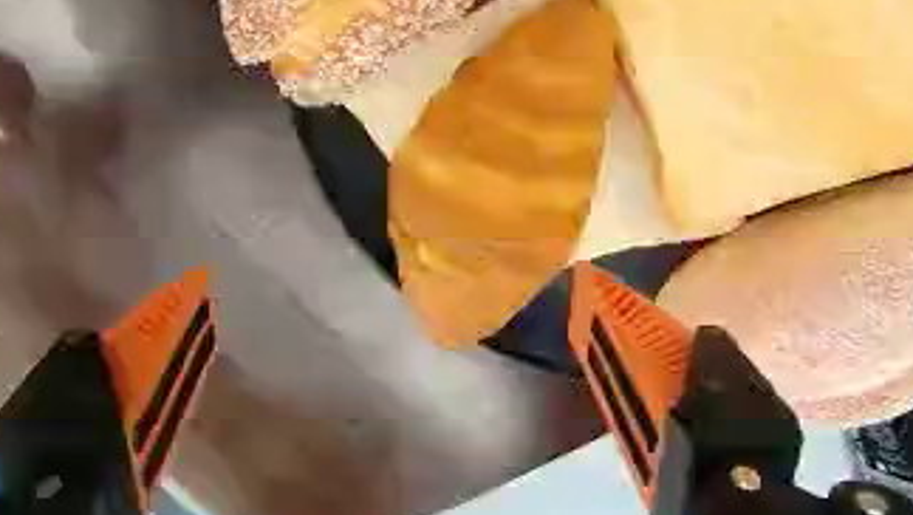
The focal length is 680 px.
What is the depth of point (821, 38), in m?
0.177
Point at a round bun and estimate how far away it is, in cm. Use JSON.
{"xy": [863, 290], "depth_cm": 18.4}
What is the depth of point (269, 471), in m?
0.420
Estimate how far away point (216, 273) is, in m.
0.353
